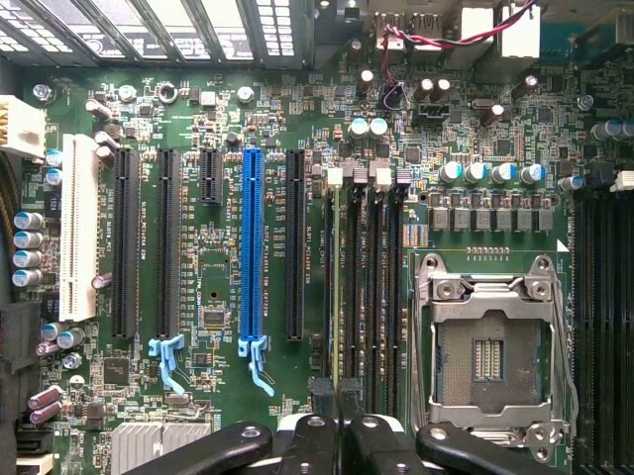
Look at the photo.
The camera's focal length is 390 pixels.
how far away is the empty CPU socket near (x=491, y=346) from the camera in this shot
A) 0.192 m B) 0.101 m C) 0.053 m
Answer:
A
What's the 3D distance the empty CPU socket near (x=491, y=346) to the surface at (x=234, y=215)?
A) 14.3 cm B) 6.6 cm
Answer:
A
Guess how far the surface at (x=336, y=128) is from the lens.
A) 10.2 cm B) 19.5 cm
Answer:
B
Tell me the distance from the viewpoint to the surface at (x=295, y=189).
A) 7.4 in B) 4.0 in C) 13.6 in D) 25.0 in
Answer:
A
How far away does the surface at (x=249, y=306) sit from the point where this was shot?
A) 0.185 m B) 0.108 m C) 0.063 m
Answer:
A
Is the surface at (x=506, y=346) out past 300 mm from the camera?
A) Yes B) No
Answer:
B
